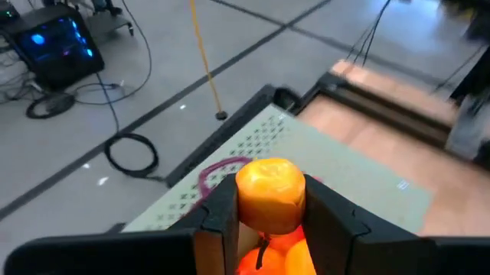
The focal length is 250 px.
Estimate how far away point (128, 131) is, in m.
1.631
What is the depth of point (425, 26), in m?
2.476
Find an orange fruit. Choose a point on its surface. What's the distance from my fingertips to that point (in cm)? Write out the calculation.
Where the fingertips would meet: at (270, 183), depth ≈ 11.0 cm
Orange fruit: at (271, 182), depth ≈ 8.6 cm
Ahead = object depth - fingertip depth = 8.6 - 11.0 = -2.4 cm
Right of the fingertips ≈ -0.2 cm
Down from the fingertips ≈ -0.4 cm
Straight-line distance = √(ahead² + right² + down²) = √((-2.4)² + (-0.2)² + (-0.4)²) = 2.4 cm
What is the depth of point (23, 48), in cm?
163.8
